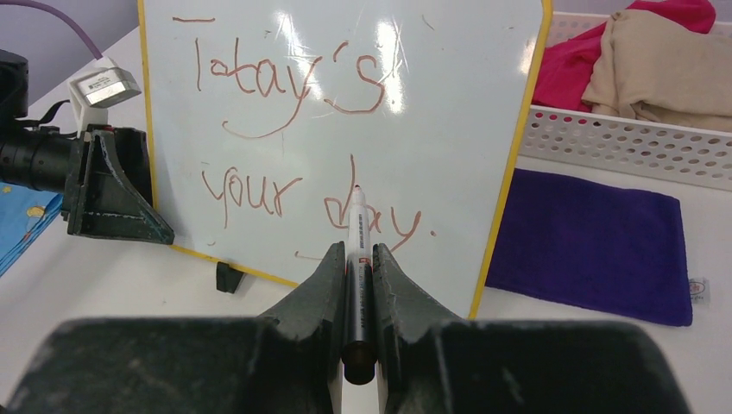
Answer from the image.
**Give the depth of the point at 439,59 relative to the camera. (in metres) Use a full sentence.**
In camera coordinates, the point at 439,59 has a depth of 0.264 m.

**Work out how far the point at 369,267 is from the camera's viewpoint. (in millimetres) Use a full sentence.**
The camera sees the point at 369,267 at a depth of 135 mm.

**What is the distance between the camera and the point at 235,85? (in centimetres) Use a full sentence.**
Looking through the camera, the point at 235,85 is about 32.7 cm away.

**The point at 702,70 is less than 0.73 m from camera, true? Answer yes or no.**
yes

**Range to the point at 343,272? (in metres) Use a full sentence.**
The point at 343,272 lies at roughly 0.113 m from the camera.

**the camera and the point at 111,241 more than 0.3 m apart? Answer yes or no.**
yes

